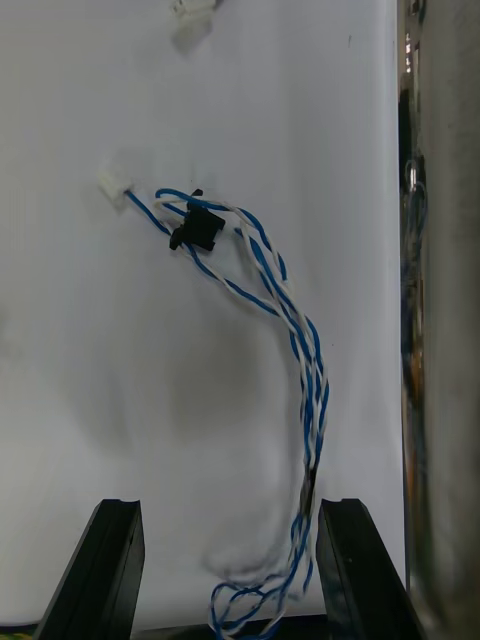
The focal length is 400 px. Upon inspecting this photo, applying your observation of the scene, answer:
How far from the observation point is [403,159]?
0.095 meters

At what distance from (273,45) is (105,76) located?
39 mm

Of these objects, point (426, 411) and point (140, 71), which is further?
point (426, 411)

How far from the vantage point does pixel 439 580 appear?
12.5cm

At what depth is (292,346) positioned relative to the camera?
110 millimetres

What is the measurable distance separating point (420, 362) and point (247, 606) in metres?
0.107

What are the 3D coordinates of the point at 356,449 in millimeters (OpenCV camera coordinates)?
(38, 40, 121)

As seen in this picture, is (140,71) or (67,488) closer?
(140,71)

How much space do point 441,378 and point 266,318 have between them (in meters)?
0.050

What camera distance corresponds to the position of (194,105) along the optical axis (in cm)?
9.2

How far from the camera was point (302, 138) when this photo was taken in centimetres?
9.4

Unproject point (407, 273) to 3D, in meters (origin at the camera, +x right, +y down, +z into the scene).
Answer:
(0.046, -0.012, 0.103)

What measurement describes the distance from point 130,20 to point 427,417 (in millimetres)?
126

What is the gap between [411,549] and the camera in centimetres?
13.0

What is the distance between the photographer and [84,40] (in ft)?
0.287

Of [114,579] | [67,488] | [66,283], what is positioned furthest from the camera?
[67,488]

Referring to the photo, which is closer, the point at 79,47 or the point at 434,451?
the point at 79,47

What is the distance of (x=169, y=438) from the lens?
0.391 feet

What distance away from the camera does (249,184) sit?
0.319 ft

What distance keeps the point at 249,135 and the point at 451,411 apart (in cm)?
8.9

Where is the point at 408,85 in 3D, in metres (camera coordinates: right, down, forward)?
(0.041, -0.054, 0.090)

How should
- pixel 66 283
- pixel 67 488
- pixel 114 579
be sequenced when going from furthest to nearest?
pixel 67 488 → pixel 66 283 → pixel 114 579
